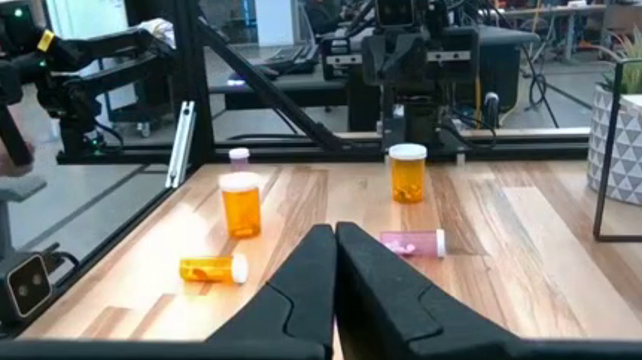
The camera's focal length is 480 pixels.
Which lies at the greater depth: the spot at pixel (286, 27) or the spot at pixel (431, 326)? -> spot at pixel (286, 27)
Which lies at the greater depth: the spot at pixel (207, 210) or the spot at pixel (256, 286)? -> spot at pixel (207, 210)
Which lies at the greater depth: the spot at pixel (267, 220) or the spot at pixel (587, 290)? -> spot at pixel (267, 220)
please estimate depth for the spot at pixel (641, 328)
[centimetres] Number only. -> 38.5
